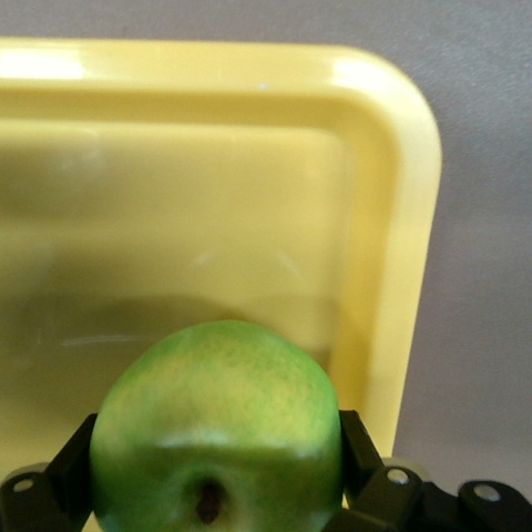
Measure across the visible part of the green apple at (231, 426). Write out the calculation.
Actual size ≈ 7.0 cm
Edges: (94, 426), (339, 426)
Size in the image = 339 − 94 = 245 px
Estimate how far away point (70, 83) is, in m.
0.133
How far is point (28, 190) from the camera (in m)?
0.166
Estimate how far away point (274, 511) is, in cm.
11.0
